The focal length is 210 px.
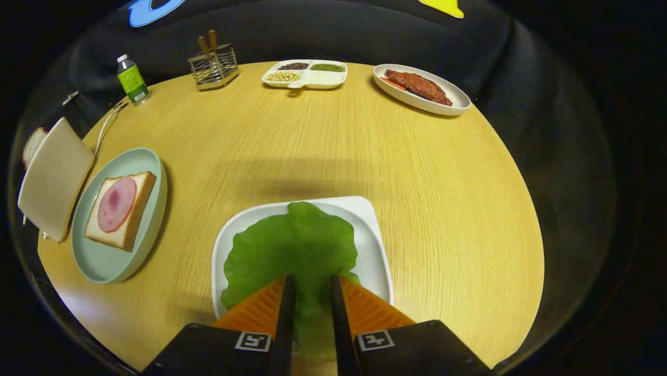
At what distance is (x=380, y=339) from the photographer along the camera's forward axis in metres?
0.06

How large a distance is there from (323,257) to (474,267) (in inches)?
6.32

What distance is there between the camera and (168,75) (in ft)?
1.49

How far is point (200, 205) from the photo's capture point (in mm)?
190

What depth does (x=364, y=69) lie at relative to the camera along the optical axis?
0.43 metres

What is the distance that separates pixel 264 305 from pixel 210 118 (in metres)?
0.33

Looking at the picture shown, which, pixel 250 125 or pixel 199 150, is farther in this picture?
pixel 250 125

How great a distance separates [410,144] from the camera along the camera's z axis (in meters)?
0.27

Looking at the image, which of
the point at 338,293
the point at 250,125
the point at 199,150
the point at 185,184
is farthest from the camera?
the point at 250,125

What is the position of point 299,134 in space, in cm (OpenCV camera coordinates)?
(-4.4, -8.1, 26.4)

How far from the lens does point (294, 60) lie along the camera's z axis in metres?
0.41

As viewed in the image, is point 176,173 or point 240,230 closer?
point 240,230

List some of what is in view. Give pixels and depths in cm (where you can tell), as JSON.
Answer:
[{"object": "green-labelled bottle", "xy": [132, 80]}, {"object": "white cable", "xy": [99, 141]}, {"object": "wire utensil rack", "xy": [213, 66]}, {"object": "pale green plate", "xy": [107, 265]}, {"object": "leafy greens", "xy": [290, 247], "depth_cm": 15.7}, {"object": "white square tray", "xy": [376, 259], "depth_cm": 16.4}]

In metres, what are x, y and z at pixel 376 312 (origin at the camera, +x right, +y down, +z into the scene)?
(0.025, 0.075, 0.090)

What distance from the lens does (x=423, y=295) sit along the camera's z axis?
0.15 metres

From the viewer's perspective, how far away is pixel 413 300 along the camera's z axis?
0.478 feet

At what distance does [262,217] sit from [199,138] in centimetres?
19.2

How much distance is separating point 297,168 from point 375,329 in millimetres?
194
